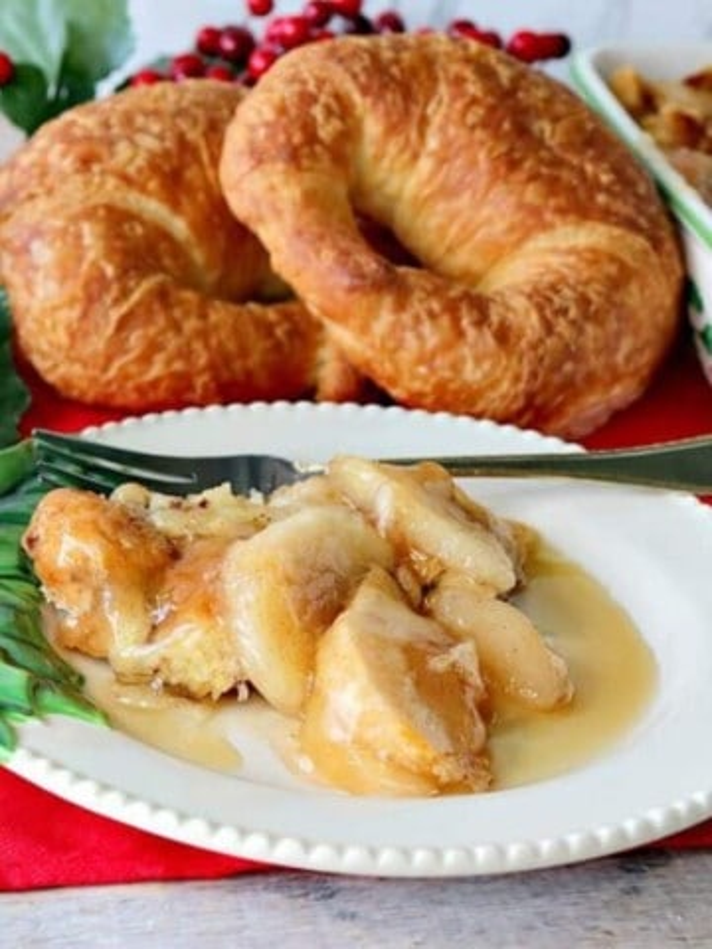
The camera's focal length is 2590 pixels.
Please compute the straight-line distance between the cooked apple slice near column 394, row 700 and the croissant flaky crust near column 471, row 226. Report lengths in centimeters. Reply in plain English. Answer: The cooked apple slice near column 394, row 700 and the croissant flaky crust near column 471, row 226 sit about 24.3 cm from each other.
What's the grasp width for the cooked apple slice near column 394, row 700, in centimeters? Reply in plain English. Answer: The physical width of the cooked apple slice near column 394, row 700 comes out to 3.9 cm.
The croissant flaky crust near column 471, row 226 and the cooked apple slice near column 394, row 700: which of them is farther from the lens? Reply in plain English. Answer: Between the croissant flaky crust near column 471, row 226 and the cooked apple slice near column 394, row 700, the more distant from the lens is the croissant flaky crust.
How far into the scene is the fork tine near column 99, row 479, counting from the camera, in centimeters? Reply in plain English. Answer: The fork tine near column 99, row 479 is at a depth of 63.5 cm.
